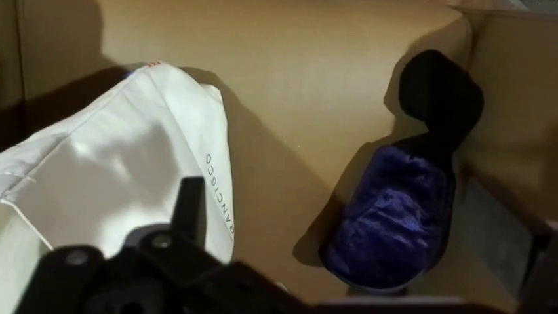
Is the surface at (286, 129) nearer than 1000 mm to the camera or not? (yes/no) Yes.
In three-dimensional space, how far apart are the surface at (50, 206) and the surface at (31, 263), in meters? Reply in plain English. As the crow flies, the surface at (50, 206) to the surface at (31, 263) is 0.215 m.
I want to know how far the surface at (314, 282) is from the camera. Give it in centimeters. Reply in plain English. The surface at (314, 282) lies at roughly 67.3 cm from the camera.
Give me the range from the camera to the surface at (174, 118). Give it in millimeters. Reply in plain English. The estimated depth of the surface at (174, 118) from the camera is 439 mm.
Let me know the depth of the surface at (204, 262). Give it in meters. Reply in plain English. In camera coordinates, the surface at (204, 262) has a depth of 0.105 m.
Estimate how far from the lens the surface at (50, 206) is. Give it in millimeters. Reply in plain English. The estimated depth of the surface at (50, 206) from the camera is 261 mm.
